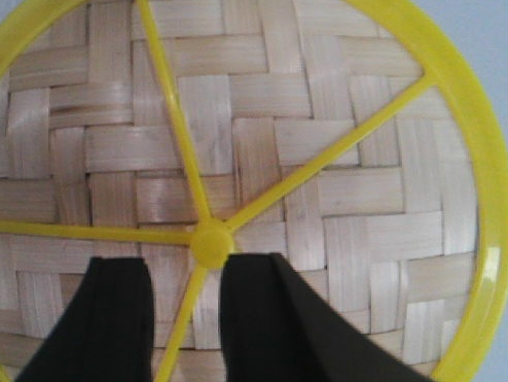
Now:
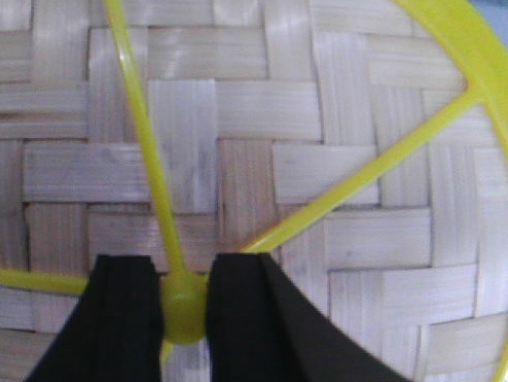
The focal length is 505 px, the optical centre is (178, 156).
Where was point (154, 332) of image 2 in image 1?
on the gripper
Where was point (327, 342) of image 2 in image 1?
on the gripper
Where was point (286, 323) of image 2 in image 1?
on the gripper
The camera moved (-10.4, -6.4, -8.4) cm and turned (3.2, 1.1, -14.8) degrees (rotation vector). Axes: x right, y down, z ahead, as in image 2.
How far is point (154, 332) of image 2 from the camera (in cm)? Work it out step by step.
Same point in image 1: it moves with the camera, so can't triangulate
Depth by eye ≈ 9.0 cm
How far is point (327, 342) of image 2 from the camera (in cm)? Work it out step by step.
Same point in image 1: it moves with the camera, so can't triangulate
Depth by eye ≈ 8.0 cm
